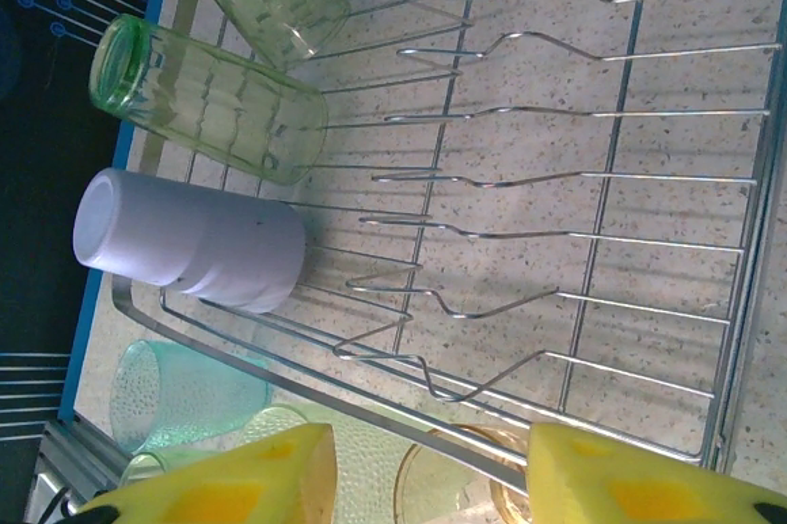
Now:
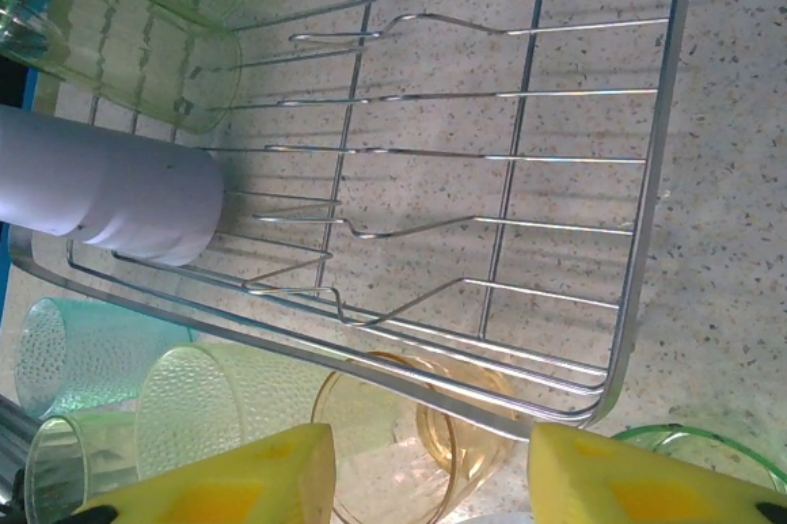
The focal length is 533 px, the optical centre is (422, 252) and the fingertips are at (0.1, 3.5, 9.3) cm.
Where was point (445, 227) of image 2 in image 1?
[525, 298]
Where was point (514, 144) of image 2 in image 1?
[598, 223]
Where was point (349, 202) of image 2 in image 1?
[426, 262]
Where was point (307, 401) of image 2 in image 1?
[391, 465]
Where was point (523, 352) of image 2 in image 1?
[600, 428]
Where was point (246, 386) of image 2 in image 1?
[339, 451]
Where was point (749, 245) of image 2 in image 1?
out of view
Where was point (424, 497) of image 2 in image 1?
out of view
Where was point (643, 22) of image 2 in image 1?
[729, 106]
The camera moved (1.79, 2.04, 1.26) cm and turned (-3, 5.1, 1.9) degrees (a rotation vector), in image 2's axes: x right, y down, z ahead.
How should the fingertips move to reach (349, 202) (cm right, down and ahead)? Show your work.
In image 1: (426, 262)
Lens distortion: small
Corrected for the turn = (426, 262) rotated by (3, -5.1, -1.9) degrees = (378, 235)
Parallax in y = 235 - 202 = 33 px
Pixels from centre = 235 - 252 = -17 px
Depth = (focal length · move down - pixels from centre · move ahead) / parallax = (533 · 2.04 - (-17) · 1.26) / 33 = (1087.32 - (-21.42)) / 33 = 1108.74 / 33 = 33.6 cm
Right of the camera = (x - centre x) · depth / focal length = (349 - 422) · 33.6 / 533 = -4.6 cm
Down from the camera = (y - centre y) · depth / focal length = (202 - 252) · 33.6 / 533 = -3.2 cm
Offset = (right, down, depth) - fingertips = (-4.6, -3.2, 33.6) - (0.1, 3.5, 9.3) = (-4.7, -6.7, 24.3) cm
Would closing now pinch that exact spot? no
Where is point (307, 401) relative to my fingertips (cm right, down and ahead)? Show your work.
In image 1: (391, 465)
Lens distortion: small
Corrected for the turn = (391, 465) rotated by (3, -5.1, -1.9) degrees = (351, 437)
Parallax in x = 351 - 307 = 44 px
Pixels from centre = 351 - 422 = -71 px
Depth = (focal length · move right - pixels from centre · move ahead) / parallax = (533 · 1.79 - (-71) · 1.26) / 44 = (954.07 - (-89.46)) / 44 = 1043.53 / 44 = 23.7 cm
Right of the camera = (x - centre x) · depth / focal length = (307 - 422) · 23.7 / 533 = -5.1 cm
Down from the camera = (y - centre y) · depth / focal length = (401 - 252) · 23.7 / 533 = 6.6 cm
Offset = (right, down, depth) - fingertips = (-5.1, 6.6, 23.7) - (0.1, 3.5, 9.3) = (-5.2, 3.1, 14.4) cm
Would closing now pinch that exact spot? no
